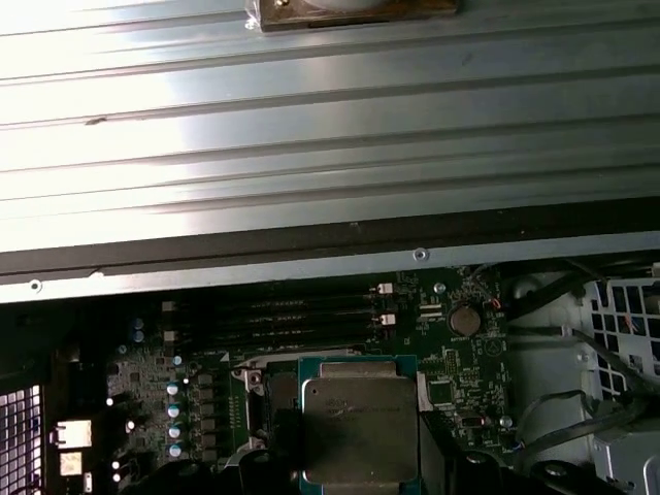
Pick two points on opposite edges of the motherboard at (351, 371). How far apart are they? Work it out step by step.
Actual span ~ 28.2 cm
Edge pixels: (107, 385), (506, 363)
Span in pixels = sqrt((506 - 107)**2 + (385 - 363)**2) = 400 px
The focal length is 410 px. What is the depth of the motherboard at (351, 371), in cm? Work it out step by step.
Depth = focal length * actual span / span in pixels = 410 * 28.2 / 400 = 28.9 cm
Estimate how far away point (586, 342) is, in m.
0.288
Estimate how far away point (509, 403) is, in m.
0.279
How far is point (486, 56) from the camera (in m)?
0.306
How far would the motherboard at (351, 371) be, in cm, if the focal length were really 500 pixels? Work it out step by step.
Depth = focal length * actual span / span in pixels = 500 * 28.2 / 400 = 35.2 cm
